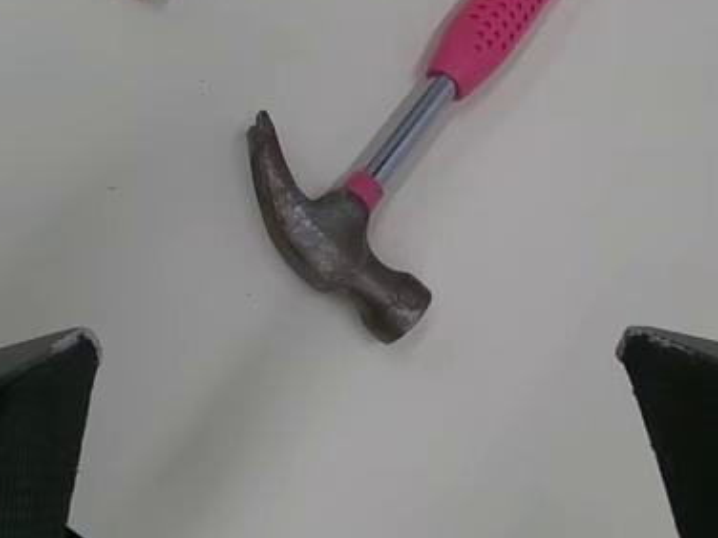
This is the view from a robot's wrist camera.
Seen from the camera, which is farther off, the spot at pixel [699, 428] or the spot at pixel [295, 262]?
Answer:
spot at pixel [295, 262]
What distance separates the spot at pixel [365, 313] from the camera? Report lengths in cm. Roughly is fine. Leave out the unit.
Answer:
22
Determine whether the spot at pixel [107, 222] or the spot at pixel [480, 197] is closer to the camera.
Answer:
spot at pixel [107, 222]
Determine whether the spot at pixel [505, 485] is positioned at a distance of less than 30 centimetres from the camera.
Answer:
yes
